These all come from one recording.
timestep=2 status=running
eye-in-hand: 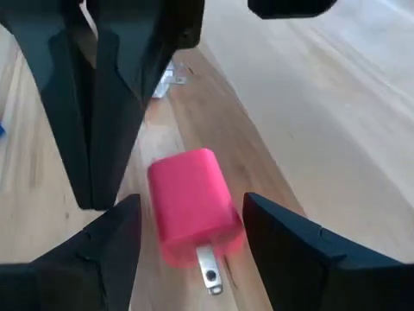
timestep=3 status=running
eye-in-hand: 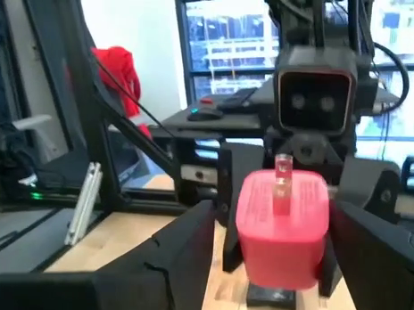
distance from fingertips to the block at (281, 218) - 6 mm
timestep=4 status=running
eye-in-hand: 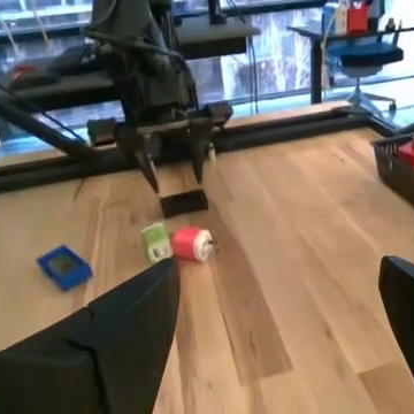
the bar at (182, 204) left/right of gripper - left
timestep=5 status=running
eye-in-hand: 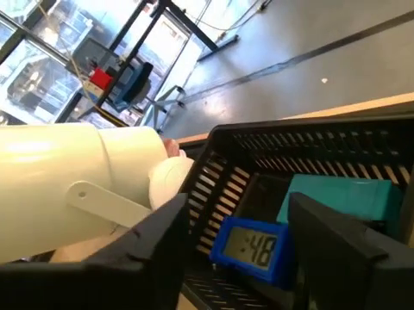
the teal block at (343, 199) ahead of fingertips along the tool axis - 34 mm
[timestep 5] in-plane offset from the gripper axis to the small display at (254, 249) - right by 11 mm; down by 58 mm
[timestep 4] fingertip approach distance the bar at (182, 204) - 374 mm
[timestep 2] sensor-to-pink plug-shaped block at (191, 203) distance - 106 mm
